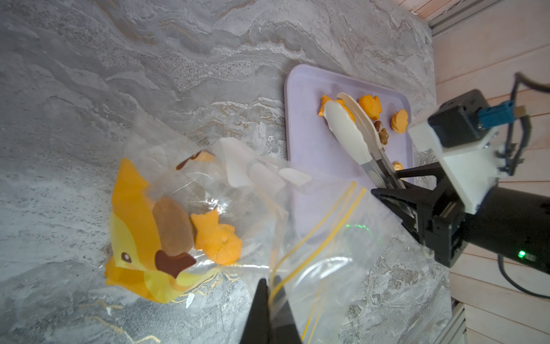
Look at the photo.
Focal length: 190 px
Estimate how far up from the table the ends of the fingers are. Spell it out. Twelve centimetres
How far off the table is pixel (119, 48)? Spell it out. Zero centimetres
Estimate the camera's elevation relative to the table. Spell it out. Twenty centimetres
